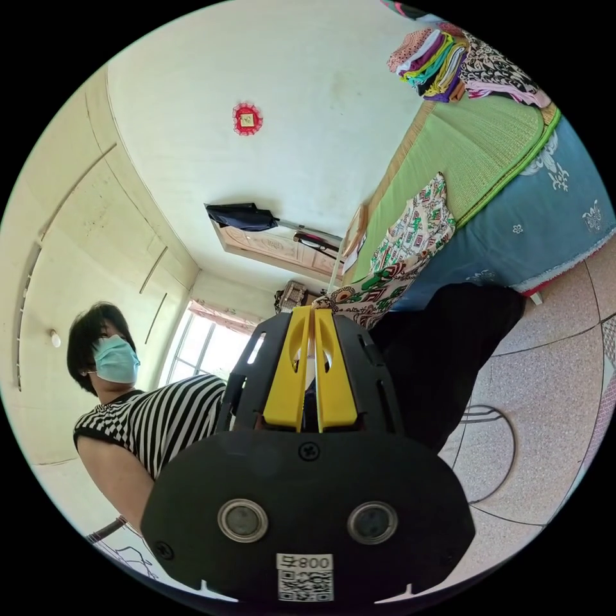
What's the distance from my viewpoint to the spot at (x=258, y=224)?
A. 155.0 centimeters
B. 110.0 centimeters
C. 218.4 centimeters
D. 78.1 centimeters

A

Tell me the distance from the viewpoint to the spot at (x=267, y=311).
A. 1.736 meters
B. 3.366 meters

B

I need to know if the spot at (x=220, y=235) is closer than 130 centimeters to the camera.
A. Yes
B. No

B

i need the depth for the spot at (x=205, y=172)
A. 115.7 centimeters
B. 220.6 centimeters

A

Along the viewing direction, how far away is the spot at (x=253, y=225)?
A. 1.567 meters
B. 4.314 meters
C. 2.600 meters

A

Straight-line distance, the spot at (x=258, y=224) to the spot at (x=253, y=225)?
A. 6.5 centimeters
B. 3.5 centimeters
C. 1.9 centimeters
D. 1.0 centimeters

A

